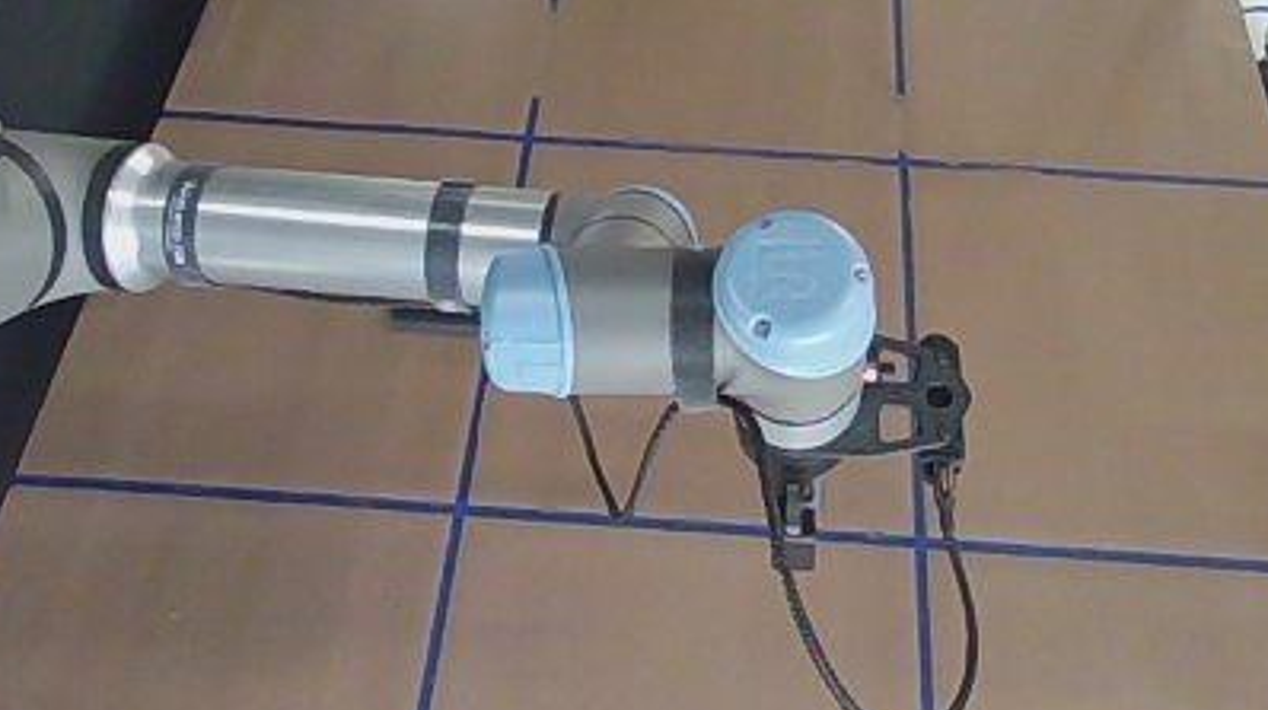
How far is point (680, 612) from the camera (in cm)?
97.4
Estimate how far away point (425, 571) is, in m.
0.993
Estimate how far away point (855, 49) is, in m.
1.331
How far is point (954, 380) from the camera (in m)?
0.678
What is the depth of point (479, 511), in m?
1.026
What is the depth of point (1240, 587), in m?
0.985
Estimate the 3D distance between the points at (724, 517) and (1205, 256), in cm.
55.3
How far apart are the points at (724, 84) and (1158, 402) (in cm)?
54.4
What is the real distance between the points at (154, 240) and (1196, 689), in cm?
84.7
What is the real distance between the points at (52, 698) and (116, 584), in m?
0.094
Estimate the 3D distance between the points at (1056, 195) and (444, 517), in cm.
68.3
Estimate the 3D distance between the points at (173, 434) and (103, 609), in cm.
15.6
